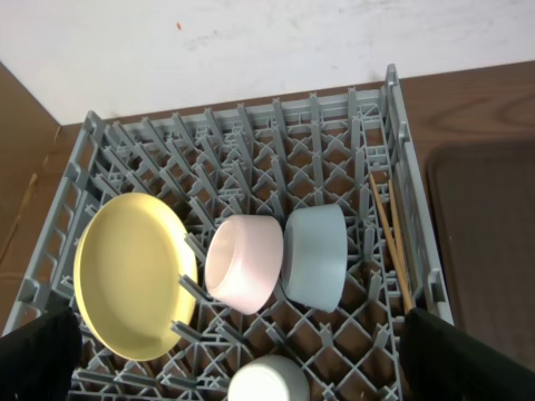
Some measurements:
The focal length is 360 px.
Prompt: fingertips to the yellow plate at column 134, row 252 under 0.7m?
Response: yes

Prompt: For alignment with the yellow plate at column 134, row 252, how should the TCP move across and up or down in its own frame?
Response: left 0.117m, then down 0.168m

